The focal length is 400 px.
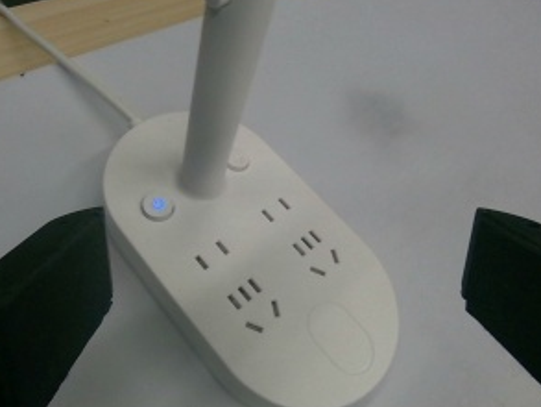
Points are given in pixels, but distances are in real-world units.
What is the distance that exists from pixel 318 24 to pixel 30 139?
0.263 meters

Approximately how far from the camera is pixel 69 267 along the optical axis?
0.075 meters

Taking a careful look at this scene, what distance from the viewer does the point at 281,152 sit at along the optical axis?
279 millimetres

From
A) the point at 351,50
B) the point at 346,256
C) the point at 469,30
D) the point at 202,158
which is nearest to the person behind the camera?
the point at 202,158

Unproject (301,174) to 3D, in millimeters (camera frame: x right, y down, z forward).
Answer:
(21, -19, 274)

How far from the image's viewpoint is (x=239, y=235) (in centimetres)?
20.0

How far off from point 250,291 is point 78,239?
0.118 meters

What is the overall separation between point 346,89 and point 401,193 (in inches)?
3.95

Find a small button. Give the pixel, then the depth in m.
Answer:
(156, 204), 0.194 m

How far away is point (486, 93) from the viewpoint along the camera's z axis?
0.379 m

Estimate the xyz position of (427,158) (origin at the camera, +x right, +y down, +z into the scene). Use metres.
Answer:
(0.120, -0.035, 0.314)

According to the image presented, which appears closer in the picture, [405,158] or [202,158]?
[202,158]

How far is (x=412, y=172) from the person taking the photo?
0.303 metres

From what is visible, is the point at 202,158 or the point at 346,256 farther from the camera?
the point at 346,256

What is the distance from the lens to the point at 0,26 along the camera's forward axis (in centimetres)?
29.9

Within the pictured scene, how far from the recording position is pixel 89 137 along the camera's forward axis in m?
0.243

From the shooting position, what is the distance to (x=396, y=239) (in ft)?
0.879

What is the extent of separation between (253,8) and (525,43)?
446mm

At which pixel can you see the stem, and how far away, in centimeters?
[224,95], 14.9 centimeters
